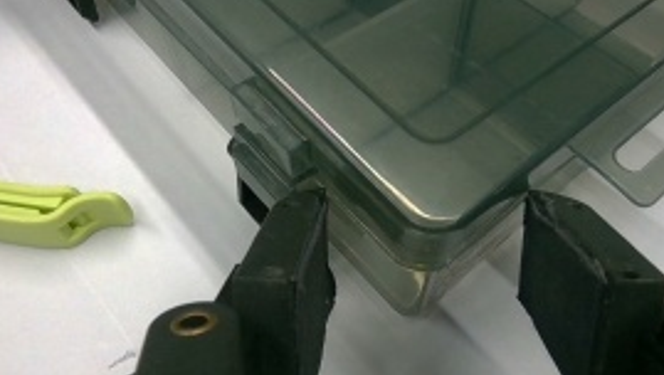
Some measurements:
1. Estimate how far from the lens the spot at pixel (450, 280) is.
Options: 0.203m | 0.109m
0.109m
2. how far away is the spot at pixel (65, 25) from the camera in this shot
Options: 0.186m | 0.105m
0.186m
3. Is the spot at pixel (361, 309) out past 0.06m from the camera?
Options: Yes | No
Yes
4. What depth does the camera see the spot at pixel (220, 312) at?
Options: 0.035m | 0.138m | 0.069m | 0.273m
0.069m
